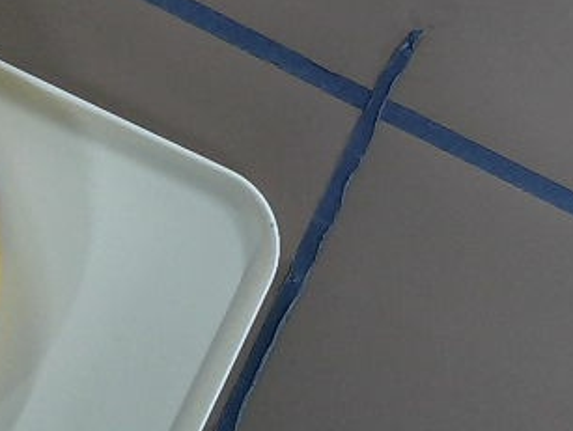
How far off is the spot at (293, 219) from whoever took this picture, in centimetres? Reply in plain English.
By my estimate, the spot at (293, 219) is 37 cm from the camera.
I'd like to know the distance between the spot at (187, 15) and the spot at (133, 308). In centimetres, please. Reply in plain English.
Between the spot at (187, 15) and the spot at (133, 308), the distance is 12 cm.
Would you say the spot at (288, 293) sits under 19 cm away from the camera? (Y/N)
N
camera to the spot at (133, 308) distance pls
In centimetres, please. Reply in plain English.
The depth at the spot at (133, 308) is 36 cm.
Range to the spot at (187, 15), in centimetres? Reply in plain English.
The distance from the camera to the spot at (187, 15) is 37 cm.
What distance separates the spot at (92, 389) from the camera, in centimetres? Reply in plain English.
From the viewpoint of this photo, the spot at (92, 389) is 36 cm away.
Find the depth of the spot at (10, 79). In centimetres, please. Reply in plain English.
Seen from the camera, the spot at (10, 79) lies at a depth of 35 cm.
